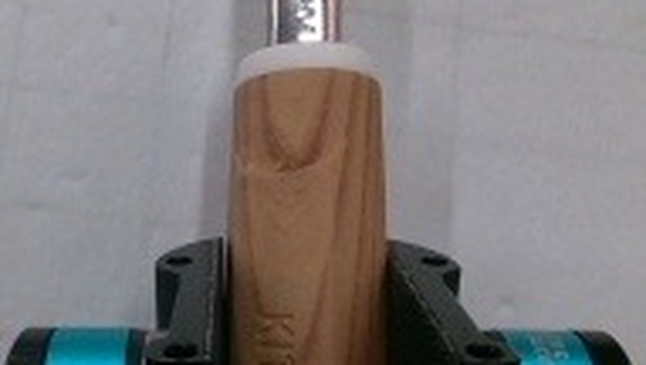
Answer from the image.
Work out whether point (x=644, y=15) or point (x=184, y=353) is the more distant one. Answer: point (x=644, y=15)
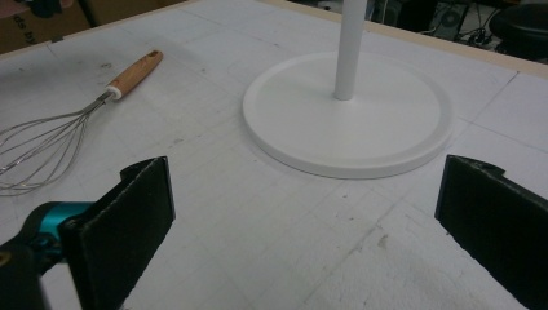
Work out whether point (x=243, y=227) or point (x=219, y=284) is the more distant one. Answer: point (x=243, y=227)
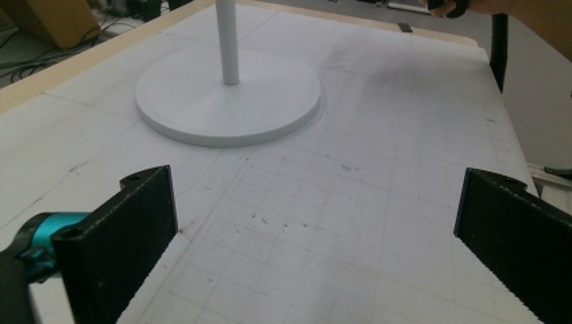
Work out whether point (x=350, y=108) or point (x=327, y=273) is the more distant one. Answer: point (x=350, y=108)
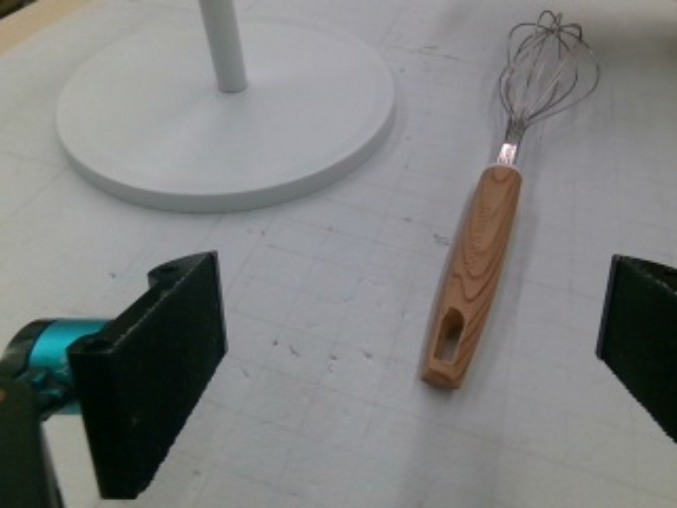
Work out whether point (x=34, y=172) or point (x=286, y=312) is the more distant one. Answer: point (x=34, y=172)
